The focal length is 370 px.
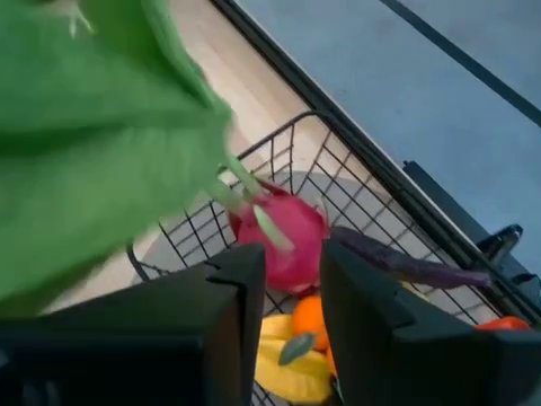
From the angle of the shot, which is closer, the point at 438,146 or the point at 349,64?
the point at 438,146

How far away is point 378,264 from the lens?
1.190 ft

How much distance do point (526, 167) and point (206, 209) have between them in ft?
4.574

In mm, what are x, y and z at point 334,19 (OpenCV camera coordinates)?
(297, -860, 1731)

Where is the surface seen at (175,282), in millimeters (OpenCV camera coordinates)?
(-17, 14, 65)

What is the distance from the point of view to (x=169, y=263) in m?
0.411

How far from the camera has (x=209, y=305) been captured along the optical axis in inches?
2.11

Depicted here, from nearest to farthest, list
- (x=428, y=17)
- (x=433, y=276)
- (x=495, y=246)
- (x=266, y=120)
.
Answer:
(x=433, y=276), (x=495, y=246), (x=266, y=120), (x=428, y=17)

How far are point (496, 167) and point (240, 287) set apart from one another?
156.1cm

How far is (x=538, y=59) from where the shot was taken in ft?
5.334

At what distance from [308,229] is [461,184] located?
3.942 ft

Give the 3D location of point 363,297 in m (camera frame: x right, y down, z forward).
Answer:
(0.018, 0.019, 0.073)

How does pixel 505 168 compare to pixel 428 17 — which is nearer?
pixel 505 168

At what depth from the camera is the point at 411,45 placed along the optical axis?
5.423 feet

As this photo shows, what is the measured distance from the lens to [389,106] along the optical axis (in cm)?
149.1

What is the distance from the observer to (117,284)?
396 mm

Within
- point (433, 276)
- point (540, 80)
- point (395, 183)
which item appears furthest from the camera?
point (540, 80)

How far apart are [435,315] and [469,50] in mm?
1915

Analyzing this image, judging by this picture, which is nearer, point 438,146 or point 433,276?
point 433,276

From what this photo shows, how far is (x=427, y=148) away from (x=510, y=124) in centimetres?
36.2

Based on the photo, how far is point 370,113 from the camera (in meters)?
1.472

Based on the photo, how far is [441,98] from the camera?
151.7 centimetres

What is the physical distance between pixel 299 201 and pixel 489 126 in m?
1.415
